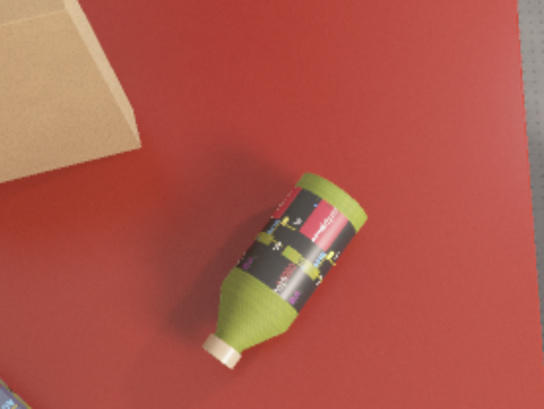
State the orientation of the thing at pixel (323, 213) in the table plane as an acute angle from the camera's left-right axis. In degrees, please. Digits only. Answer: 54
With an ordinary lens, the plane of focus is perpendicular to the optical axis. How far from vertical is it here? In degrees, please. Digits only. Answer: 74
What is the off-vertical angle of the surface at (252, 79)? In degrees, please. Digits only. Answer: 90
